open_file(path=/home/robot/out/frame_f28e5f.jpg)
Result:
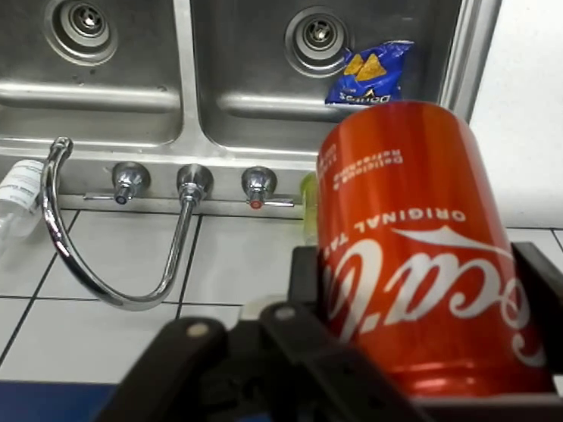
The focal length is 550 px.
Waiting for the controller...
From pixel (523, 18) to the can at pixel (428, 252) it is seventy-one centimetres.
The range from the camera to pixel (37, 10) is eighty-eight centimetres.
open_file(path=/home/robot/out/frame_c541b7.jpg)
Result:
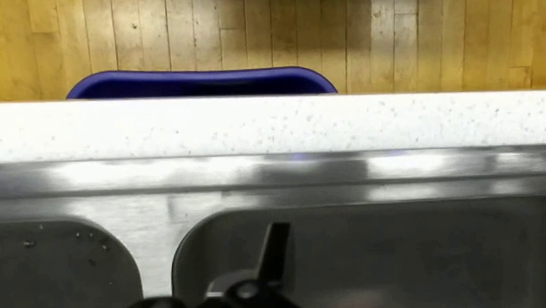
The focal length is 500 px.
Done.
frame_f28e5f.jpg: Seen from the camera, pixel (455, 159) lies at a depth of sixteen centimetres.
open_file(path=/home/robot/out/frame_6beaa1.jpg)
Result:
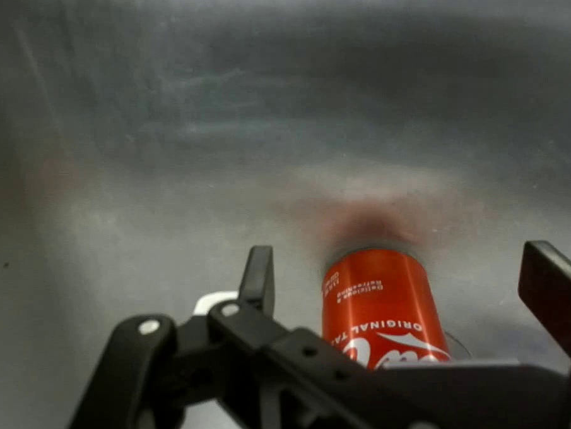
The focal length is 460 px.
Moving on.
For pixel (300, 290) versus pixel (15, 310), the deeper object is pixel (300, 290).
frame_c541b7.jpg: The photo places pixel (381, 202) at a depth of thirty-six centimetres.
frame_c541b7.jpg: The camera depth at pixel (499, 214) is forty-eight centimetres.
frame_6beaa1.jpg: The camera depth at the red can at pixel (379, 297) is twenty centimetres.
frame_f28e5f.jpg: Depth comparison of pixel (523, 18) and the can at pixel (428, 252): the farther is pixel (523, 18).
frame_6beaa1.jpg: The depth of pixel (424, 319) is twenty centimetres.
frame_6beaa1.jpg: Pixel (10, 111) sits seventeen centimetres from the camera.
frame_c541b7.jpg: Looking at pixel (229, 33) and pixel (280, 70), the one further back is pixel (229, 33).
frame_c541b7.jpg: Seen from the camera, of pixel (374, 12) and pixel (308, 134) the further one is pixel (374, 12).
